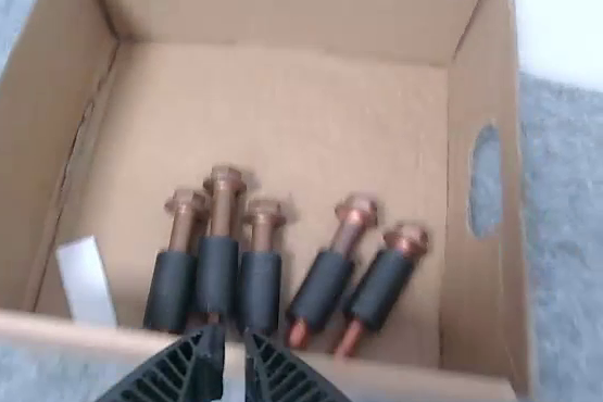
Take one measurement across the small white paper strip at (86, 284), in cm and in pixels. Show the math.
Actual size: about 1.9 cm
Edges: (65, 291), (107, 279)
Size in pixels = sqrt((107 - 65)^2 + (291 - 279)^2) = 44 px
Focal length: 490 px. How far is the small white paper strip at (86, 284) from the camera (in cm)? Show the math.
Distance = focal length * actual size / size in pixels = 490 * 1.9 / 44 = 21.2 cm
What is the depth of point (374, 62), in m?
0.267
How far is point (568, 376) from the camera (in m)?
0.211
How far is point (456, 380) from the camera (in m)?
0.143
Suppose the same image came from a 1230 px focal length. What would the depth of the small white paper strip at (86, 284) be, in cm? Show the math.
Distance = focal length * actual size / size in pixels = 1230 * 1.9 / 44 = 53.1 cm
